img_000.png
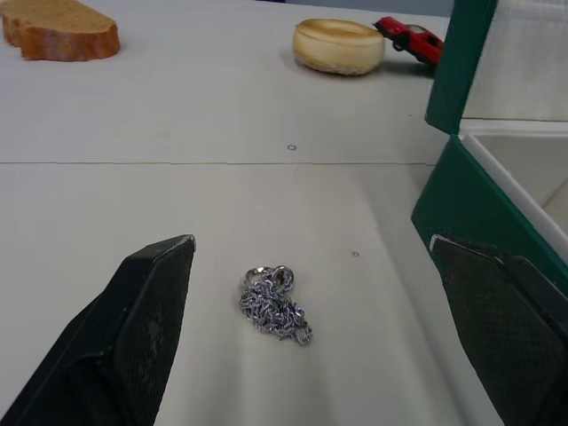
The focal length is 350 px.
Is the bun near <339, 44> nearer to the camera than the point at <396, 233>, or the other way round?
the point at <396, 233>
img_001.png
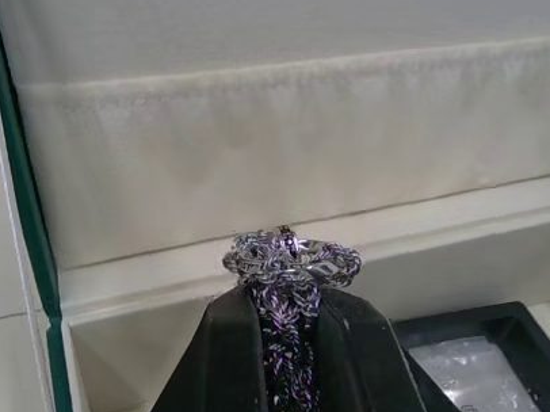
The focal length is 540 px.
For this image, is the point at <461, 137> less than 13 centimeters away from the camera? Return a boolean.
false
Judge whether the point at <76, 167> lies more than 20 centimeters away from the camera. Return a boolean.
false
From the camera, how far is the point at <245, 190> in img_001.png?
16.9 centimeters
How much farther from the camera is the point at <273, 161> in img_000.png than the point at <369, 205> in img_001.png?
4.5 centimeters
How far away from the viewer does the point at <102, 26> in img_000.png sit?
31.4 centimeters
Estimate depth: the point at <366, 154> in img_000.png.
25.3 centimeters
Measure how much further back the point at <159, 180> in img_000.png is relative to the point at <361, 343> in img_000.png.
5.9 centimeters
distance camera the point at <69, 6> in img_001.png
13.1 centimeters
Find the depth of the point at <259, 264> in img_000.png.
17.3 centimeters
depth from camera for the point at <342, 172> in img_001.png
18.1 centimeters
